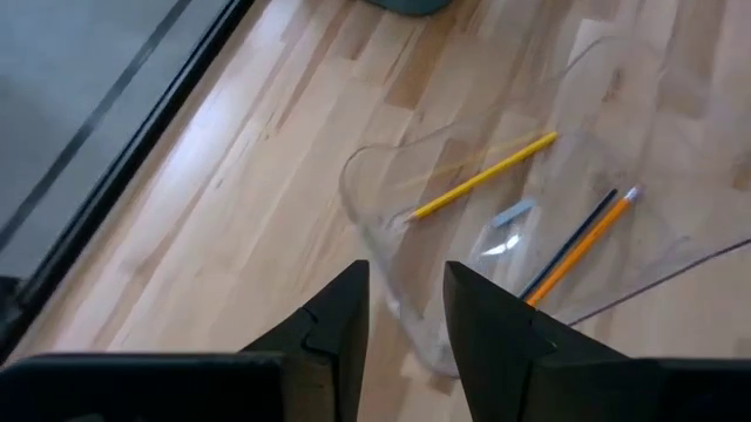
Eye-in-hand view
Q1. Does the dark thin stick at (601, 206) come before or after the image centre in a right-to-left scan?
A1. before

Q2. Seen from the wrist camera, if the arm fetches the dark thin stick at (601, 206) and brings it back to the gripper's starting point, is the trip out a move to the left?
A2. no

